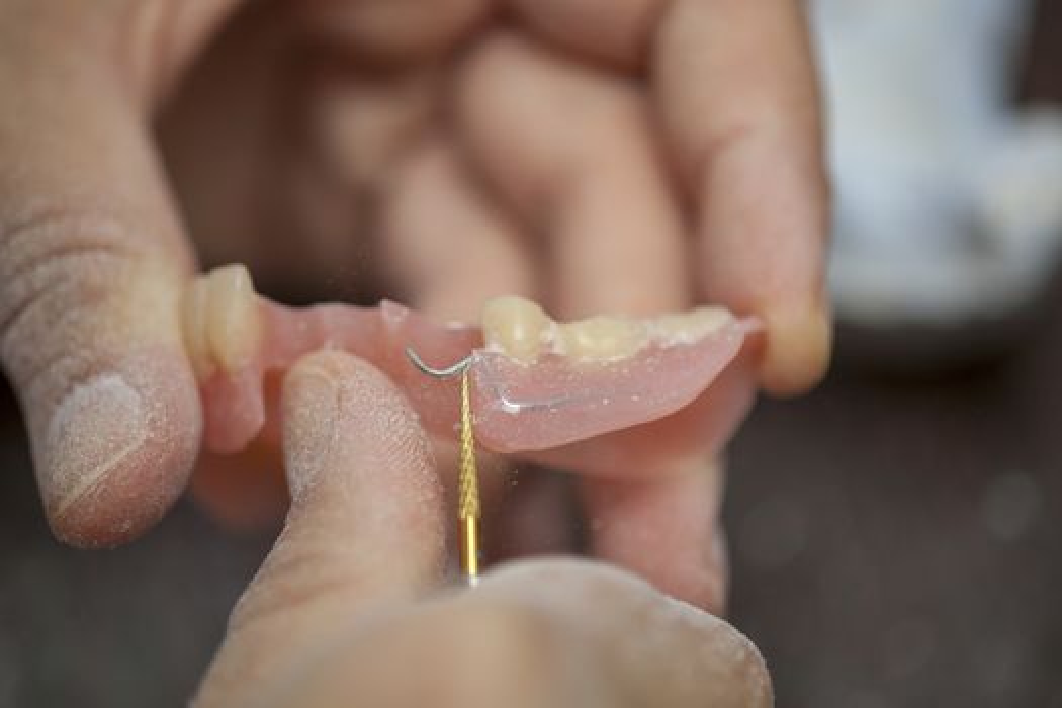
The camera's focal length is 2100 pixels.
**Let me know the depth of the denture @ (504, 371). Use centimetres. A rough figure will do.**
About 23 cm.

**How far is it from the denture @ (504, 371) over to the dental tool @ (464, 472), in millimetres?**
Straight line: 17 mm.

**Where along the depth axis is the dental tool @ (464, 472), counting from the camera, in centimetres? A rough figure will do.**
Roughly 21 cm from the viewpoint.

